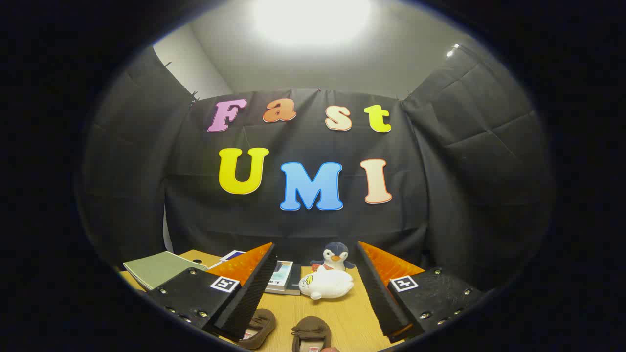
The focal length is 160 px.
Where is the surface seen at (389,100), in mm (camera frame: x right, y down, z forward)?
(588, -766, 1067)

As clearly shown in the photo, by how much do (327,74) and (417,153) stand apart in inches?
75.56

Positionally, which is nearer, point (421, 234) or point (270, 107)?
point (421, 234)

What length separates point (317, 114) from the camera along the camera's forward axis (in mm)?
1016

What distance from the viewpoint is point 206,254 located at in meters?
0.691

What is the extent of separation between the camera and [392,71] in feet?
5.258

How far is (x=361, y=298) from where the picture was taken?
408mm

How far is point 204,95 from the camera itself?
1.389m

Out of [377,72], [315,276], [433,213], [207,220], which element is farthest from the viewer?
[377,72]

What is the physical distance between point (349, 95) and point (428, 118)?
0.633 metres

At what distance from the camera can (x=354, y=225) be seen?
0.866 meters

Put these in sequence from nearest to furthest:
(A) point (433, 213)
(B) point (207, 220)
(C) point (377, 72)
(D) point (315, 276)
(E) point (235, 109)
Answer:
1. (D) point (315, 276)
2. (A) point (433, 213)
3. (B) point (207, 220)
4. (E) point (235, 109)
5. (C) point (377, 72)

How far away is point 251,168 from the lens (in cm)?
92.2

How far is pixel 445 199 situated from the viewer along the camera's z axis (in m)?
0.664

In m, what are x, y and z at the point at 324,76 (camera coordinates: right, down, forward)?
(0.096, -1.790, 1.882)

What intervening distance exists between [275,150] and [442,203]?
3.422ft

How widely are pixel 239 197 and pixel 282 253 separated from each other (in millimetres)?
459

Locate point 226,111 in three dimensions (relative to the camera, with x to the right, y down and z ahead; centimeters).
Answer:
(-70.2, -62.5, 98.5)

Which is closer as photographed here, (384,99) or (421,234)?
(421,234)

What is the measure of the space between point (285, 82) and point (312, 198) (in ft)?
7.289

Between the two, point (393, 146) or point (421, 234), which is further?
point (393, 146)

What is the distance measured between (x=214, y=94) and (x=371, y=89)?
2369 mm

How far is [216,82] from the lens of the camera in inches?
61.93
